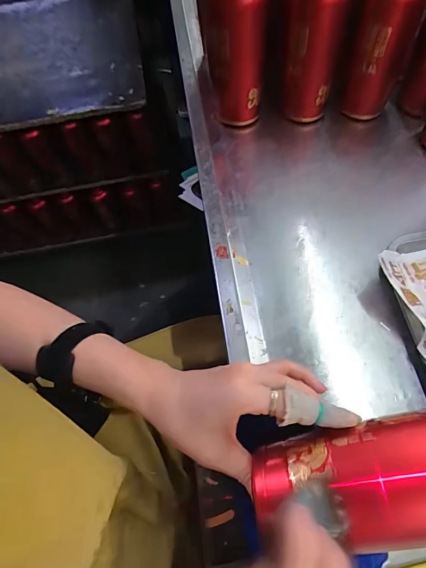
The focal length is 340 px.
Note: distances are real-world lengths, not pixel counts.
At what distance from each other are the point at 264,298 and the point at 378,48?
1.285ft

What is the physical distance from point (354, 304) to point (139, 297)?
37.63 inches

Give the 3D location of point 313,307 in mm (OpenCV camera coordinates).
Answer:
(122, 31, 395)

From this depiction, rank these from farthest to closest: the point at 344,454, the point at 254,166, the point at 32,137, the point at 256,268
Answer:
1. the point at 32,137
2. the point at 254,166
3. the point at 256,268
4. the point at 344,454

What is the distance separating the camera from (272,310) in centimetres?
39.9

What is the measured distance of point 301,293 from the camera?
406mm

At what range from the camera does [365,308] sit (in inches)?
15.49

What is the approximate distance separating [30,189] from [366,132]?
1.014 m

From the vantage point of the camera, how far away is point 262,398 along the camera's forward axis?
22.9 cm

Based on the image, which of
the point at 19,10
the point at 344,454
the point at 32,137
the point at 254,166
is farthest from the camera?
the point at 19,10

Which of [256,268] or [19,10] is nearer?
[256,268]

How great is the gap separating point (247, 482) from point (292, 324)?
19.4 cm

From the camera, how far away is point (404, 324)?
379 mm

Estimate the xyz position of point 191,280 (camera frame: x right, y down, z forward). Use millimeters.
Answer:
(-68, -3, 1271)

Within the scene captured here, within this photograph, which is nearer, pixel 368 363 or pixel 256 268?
pixel 368 363

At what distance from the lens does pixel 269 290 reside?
41.3 cm

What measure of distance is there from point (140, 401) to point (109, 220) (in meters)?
1.059

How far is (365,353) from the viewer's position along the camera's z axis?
1.176 ft

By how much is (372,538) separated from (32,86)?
4.340ft

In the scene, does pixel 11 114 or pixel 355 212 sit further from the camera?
pixel 11 114

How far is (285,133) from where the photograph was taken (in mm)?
571

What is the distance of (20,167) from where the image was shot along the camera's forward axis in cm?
112.9

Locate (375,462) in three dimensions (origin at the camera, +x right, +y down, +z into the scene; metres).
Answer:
(0.106, 0.116, 0.197)
